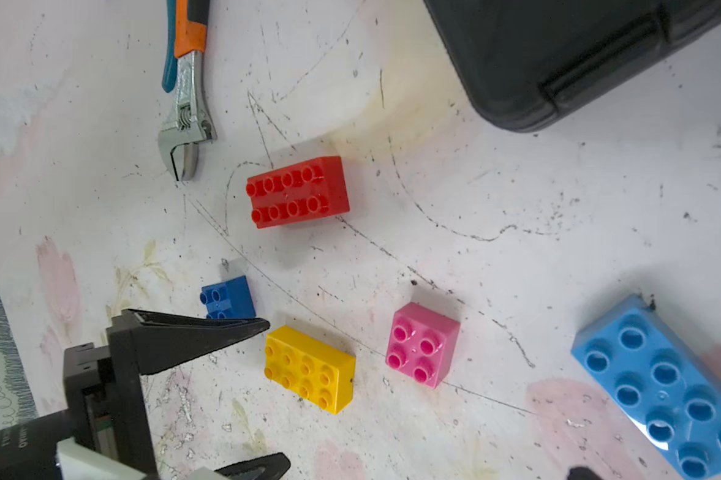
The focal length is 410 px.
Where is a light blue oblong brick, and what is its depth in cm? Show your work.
Location: (669, 389)
Endpoints: (636, 426), (704, 365)
Apparent size = √((704 - 636)² + (426 - 365)²) = 91 px
Physical size ≈ 3.4 cm
Depth = focal length · physical size / apparent size = 410 · 3.4 / 91 = 15.3 cm
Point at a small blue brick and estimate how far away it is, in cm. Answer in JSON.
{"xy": [228, 299], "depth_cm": 30.5}
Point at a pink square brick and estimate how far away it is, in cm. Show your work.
Location: (421, 345)
Endpoints: (407, 375), (434, 311)
Apparent size = √((434 - 407)² + (375 - 311)²) = 69 px
Physical size ≈ 3.6 cm
Depth = focal length · physical size / apparent size = 410 · 3.6 / 69 = 21.4 cm
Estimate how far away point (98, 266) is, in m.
0.452
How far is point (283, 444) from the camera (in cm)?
33.3
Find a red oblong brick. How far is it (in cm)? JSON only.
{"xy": [298, 191], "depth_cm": 24.7}
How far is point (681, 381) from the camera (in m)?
0.158
